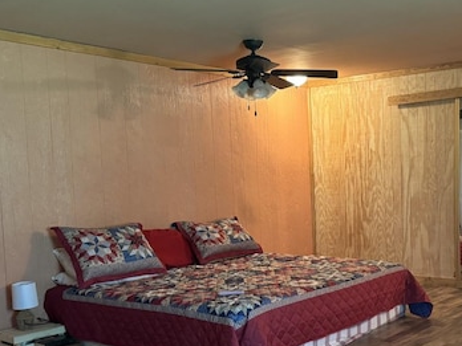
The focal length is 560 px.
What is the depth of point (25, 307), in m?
4.121
